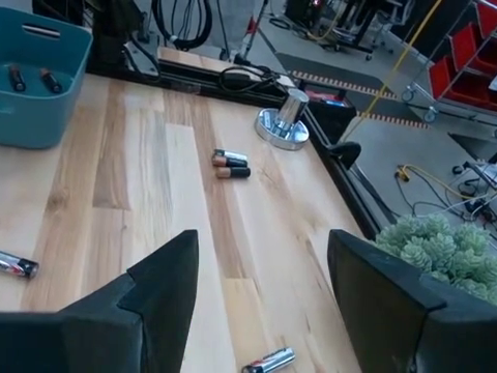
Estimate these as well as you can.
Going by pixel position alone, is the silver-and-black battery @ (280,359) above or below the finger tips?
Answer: Below
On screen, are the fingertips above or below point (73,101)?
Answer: Below
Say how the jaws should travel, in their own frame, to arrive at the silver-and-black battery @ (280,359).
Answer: Right: 32mm; down: 187mm; forward: 125mm
